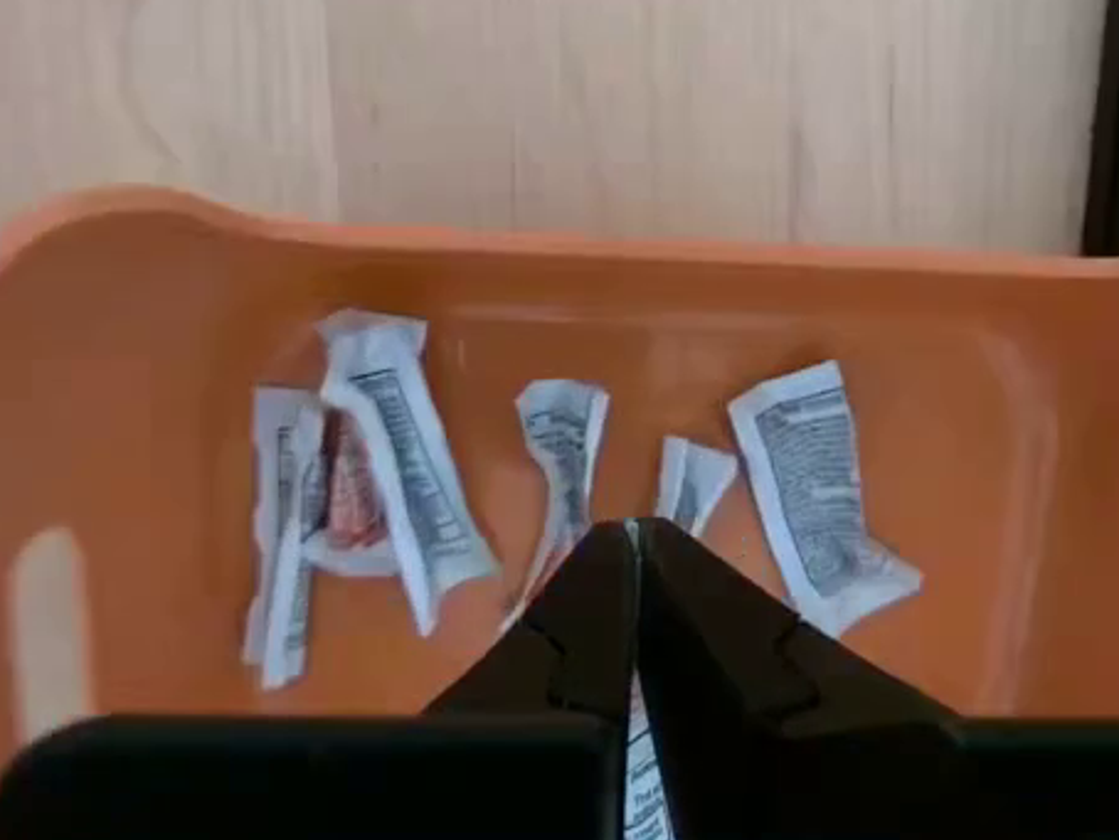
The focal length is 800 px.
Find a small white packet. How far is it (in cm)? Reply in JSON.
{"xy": [844, 570], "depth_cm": 17.7}
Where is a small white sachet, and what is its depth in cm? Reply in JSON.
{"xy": [289, 412], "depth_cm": 16.5}
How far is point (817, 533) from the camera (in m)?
0.175
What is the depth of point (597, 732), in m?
0.034
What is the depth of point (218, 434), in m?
0.162
